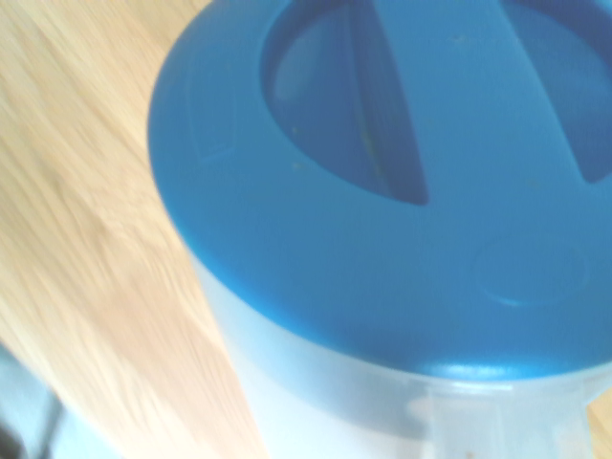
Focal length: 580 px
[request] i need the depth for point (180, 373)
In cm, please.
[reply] 39.9
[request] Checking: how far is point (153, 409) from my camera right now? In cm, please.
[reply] 39.8
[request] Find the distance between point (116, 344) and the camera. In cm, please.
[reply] 39.0
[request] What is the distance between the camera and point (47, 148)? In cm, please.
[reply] 37.6
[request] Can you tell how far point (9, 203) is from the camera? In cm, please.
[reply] 37.5
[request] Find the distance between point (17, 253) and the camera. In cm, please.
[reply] 37.4
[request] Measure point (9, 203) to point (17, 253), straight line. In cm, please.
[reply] 3.3
